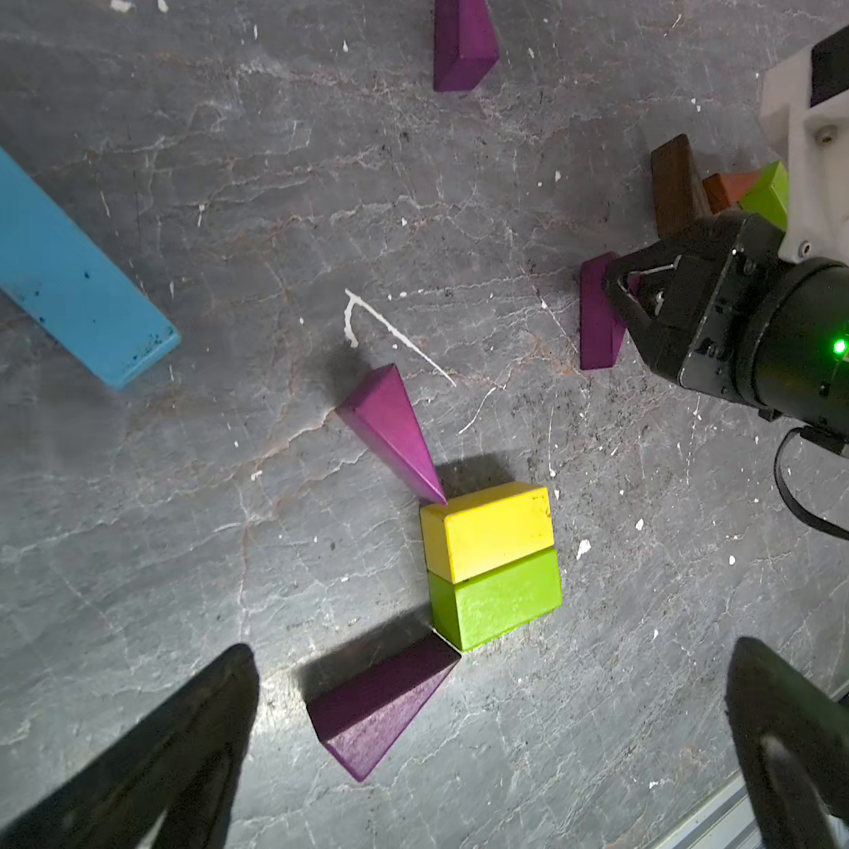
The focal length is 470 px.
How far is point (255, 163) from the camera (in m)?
0.202
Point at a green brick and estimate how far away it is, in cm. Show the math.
Location: (482, 605)
Edges: (433, 614), (561, 588)
Size in pixels = sqrt((561 - 433)^2 + (614 - 588)^2) = 131 px
Real size: about 6.5 cm
Depth = focal length * real size / size in pixels = 470 * 6.5 / 131 = 23.3 cm
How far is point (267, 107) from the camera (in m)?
0.205
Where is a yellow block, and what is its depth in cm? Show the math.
Location: (492, 526)
Edges: (425, 548), (550, 514)
Size in pixels = sqrt((550 - 425)^2 + (548 - 514)^2) = 130 px
Real size: about 6.4 cm
Depth = focal length * real size / size in pixels = 470 * 6.4 / 130 = 23.1 cm
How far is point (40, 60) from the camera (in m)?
0.166
